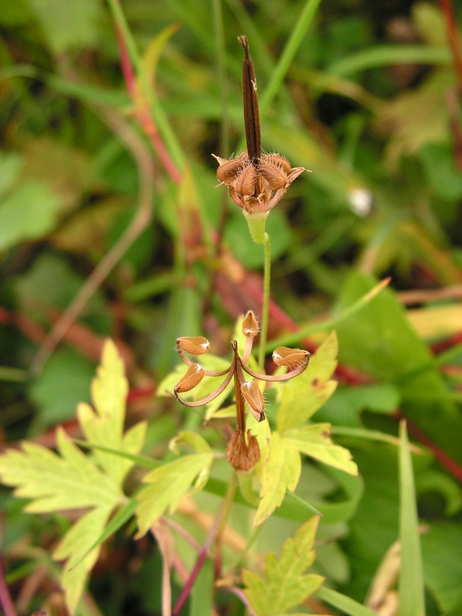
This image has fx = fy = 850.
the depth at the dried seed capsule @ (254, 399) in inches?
The dried seed capsule @ (254, 399) sits about 3.4 inches away.
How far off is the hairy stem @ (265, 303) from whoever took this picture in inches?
3.7 inches.
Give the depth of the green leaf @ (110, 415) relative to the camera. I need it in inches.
Depth: 4.4 inches.
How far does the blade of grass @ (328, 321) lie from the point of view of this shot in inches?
Its depth is about 4.8 inches.
